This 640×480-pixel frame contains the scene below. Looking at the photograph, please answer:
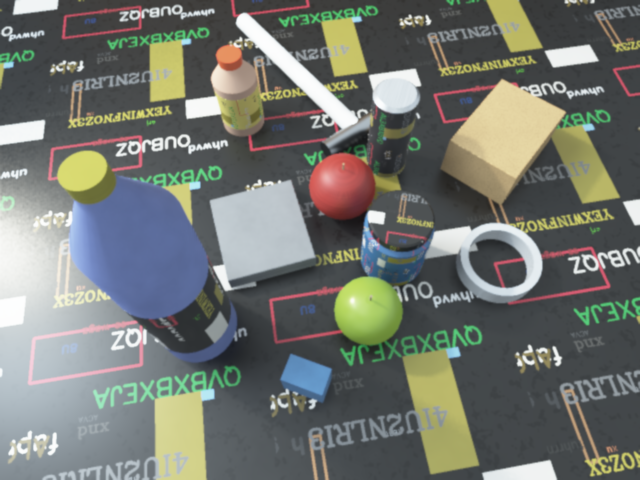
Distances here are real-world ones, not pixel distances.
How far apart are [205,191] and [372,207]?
0.252 metres

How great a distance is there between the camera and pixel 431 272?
2.008ft

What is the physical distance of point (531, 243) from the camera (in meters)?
0.600

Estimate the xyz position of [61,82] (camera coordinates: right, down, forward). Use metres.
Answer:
(-0.394, -0.240, 0.767)

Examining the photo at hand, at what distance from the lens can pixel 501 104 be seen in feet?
2.132

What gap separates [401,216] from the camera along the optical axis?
1.729 feet

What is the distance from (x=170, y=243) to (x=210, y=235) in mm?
277

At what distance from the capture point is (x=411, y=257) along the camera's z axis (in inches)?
20.88

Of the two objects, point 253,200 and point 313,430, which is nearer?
point 313,430

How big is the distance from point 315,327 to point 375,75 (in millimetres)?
402

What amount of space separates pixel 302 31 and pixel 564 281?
540 mm

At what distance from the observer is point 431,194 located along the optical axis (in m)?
0.663

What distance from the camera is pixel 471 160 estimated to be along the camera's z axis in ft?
2.056

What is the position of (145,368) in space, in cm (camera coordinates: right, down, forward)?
(-19.6, 14.4, 56.6)

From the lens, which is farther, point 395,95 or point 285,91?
point 285,91

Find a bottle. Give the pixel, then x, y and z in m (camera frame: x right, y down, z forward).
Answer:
[237,93], at (-0.105, -0.186, 0.638)

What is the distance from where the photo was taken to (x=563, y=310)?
587 millimetres

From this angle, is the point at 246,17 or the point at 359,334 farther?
the point at 246,17
